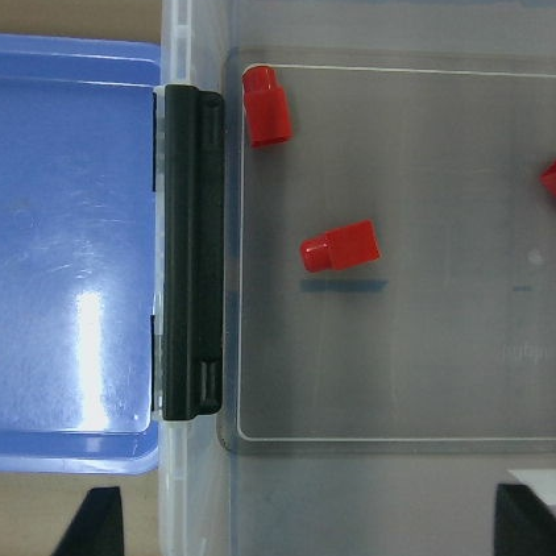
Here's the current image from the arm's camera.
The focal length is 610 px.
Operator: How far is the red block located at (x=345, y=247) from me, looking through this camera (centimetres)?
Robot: 46 centimetres.
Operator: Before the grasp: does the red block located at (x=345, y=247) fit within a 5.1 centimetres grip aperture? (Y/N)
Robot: Y.
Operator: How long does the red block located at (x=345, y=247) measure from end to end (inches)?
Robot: 2 inches.
